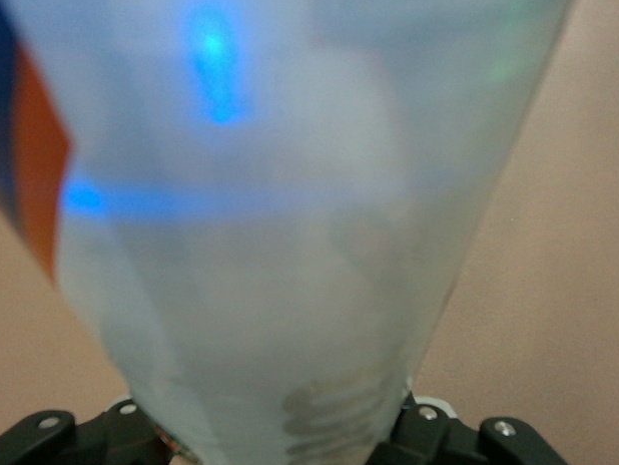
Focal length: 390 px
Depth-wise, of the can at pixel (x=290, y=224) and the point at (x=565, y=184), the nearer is the can at pixel (x=290, y=224).
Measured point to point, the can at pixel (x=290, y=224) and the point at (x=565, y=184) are two hundred ninety-five millimetres apart.
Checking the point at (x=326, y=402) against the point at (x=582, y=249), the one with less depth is the point at (x=326, y=402).
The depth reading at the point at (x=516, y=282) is two hundred fifty-one millimetres.
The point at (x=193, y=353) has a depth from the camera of one hundred millimetres.
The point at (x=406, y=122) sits one hundred forty millimetres from the camera.
